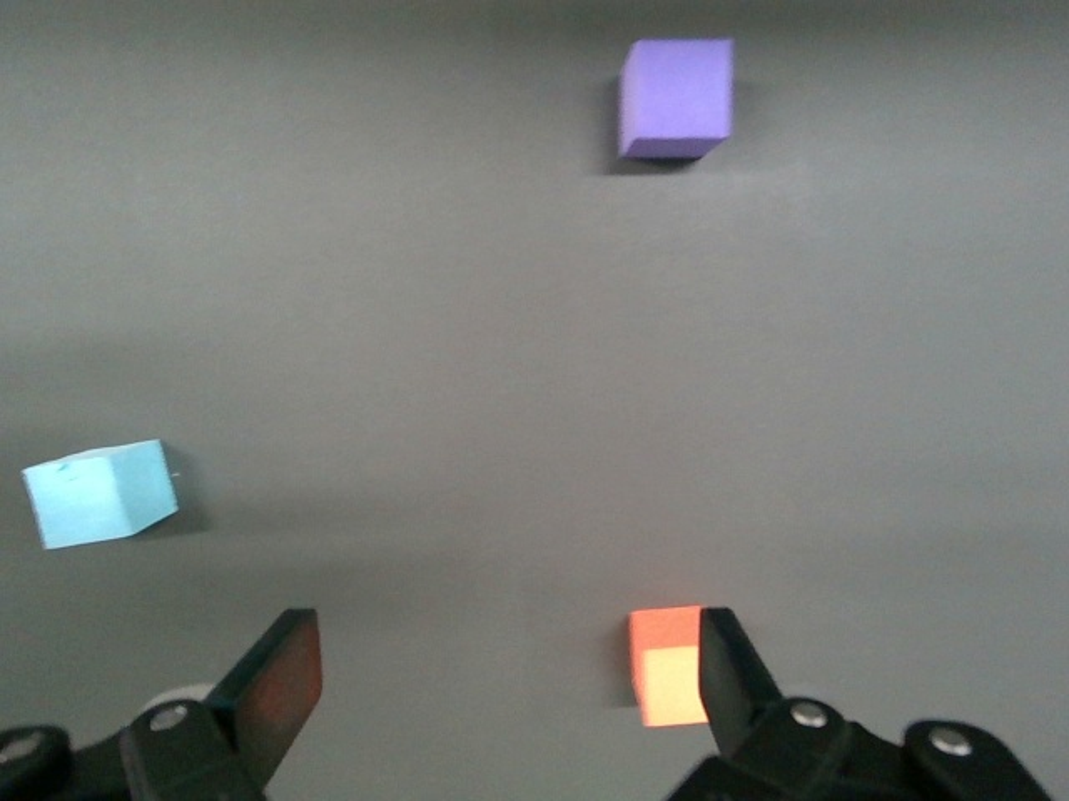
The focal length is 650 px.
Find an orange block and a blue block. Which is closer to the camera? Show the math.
Orange block: pixel (662, 633), depth ≈ 49.6 cm
Blue block: pixel (106, 493), depth ≈ 44.8 cm
Depths: 44.8 < 49.6
Answer: blue block
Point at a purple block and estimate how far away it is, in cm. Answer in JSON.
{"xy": [673, 79], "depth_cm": 41.3}
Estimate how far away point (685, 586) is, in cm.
53.0
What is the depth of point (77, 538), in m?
0.452
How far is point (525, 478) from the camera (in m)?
0.513
